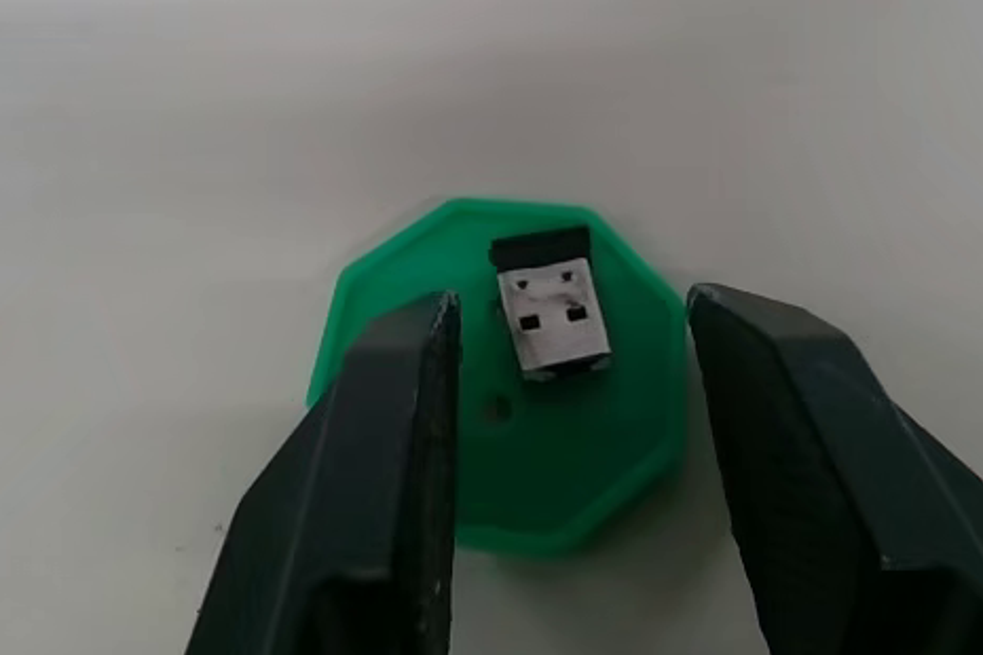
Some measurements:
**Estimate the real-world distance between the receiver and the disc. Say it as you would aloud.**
One centimetre

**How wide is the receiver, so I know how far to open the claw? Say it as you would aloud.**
One centimetre

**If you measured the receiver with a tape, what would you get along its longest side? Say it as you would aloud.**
Two centimetres

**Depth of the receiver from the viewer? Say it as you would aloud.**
Ten centimetres

